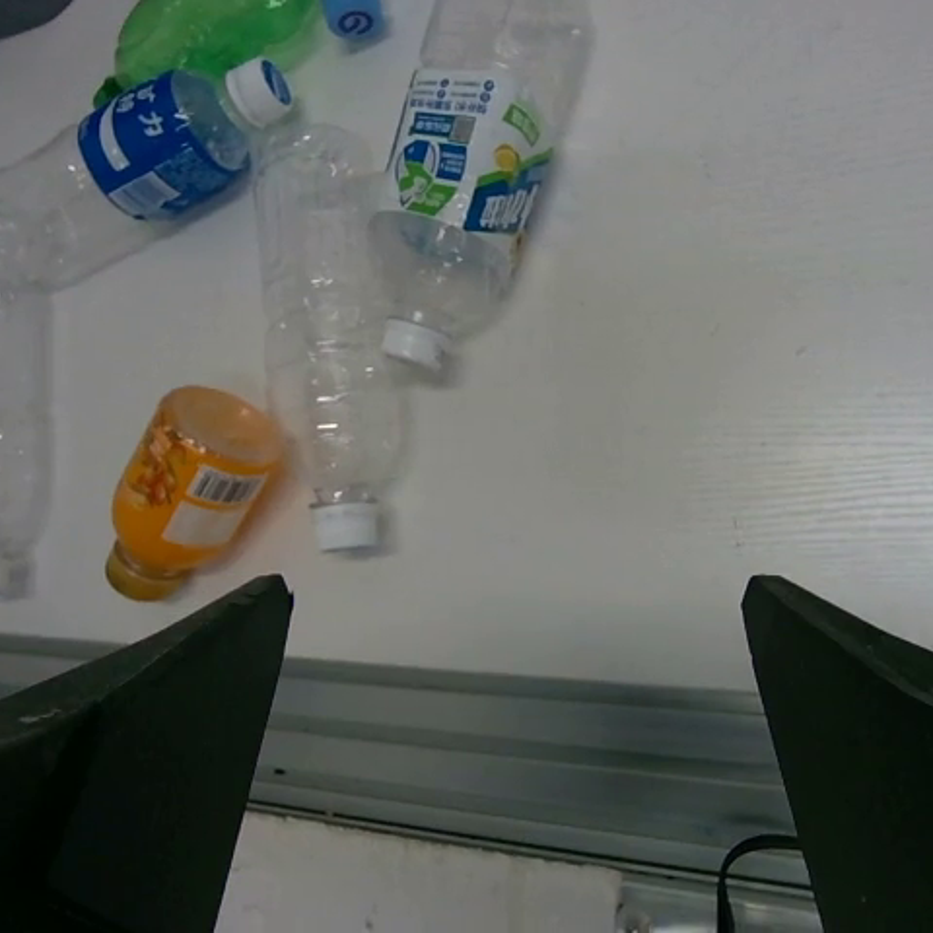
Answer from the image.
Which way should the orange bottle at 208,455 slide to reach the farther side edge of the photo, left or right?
right
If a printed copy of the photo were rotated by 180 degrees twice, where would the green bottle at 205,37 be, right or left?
left
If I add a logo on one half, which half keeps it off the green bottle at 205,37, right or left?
right
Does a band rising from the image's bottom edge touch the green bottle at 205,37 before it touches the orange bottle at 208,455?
no
